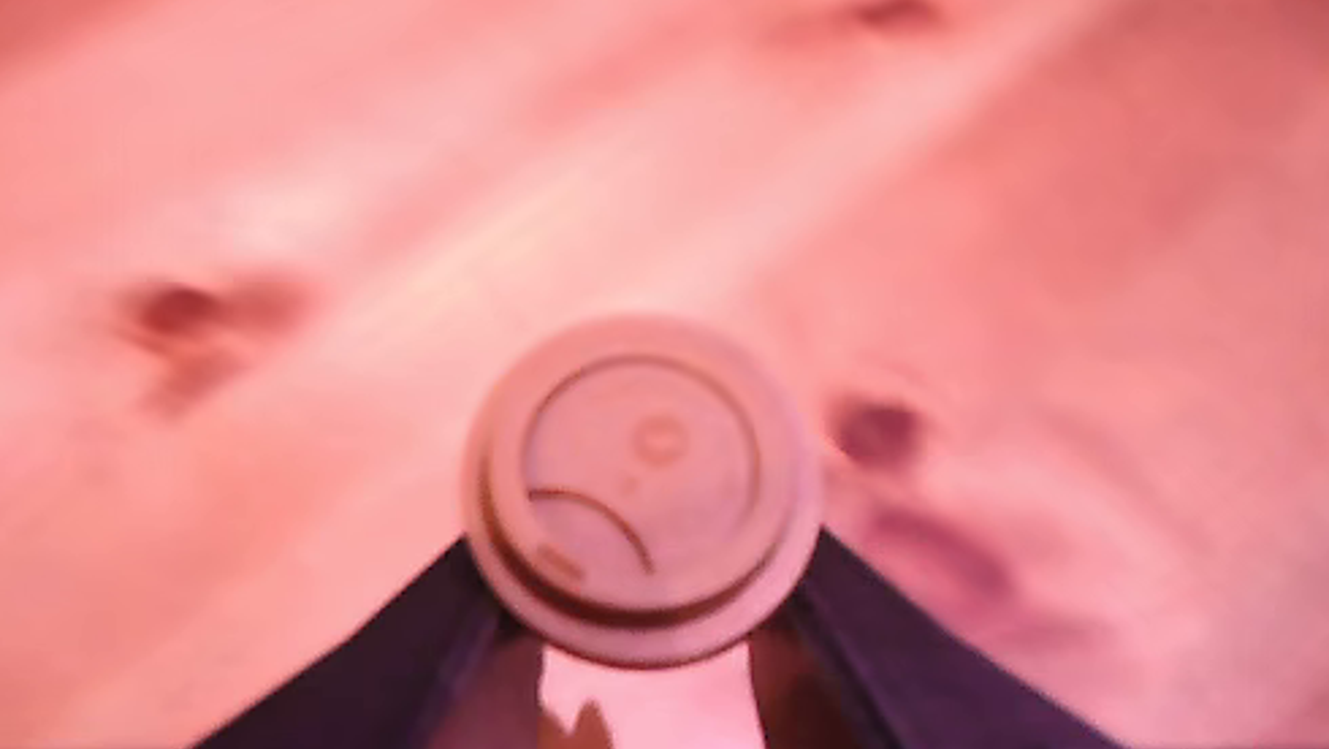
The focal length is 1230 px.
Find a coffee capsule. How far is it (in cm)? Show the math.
Position in the image: (644, 484)
Edges: (517, 614), (761, 371)
Apparent size = √((761 - 517)² + (614 - 371)²) = 344 px
True size ≈ 2.8 cm
Distance from the camera = focal length · true size / apparent size = 1230 · 2.8 / 344 = 10.0 cm
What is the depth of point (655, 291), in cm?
23.5
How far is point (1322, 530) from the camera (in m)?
0.208
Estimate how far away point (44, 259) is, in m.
0.238
